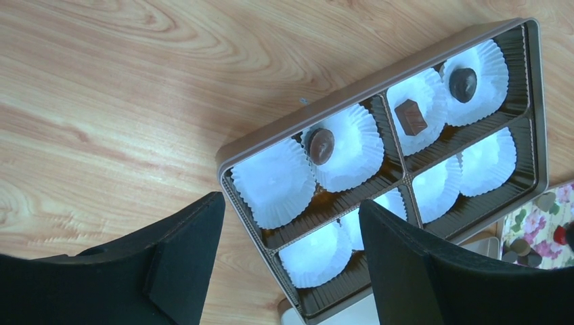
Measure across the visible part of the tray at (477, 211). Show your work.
Physical size: about 31.9 cm
Opposite edges: (254, 242), (543, 98)
Size in pixels = sqrt((543 - 254)^2 + (242 - 98)^2) = 323 px
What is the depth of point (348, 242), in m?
0.330
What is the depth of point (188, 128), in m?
0.268
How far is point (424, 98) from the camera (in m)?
0.303
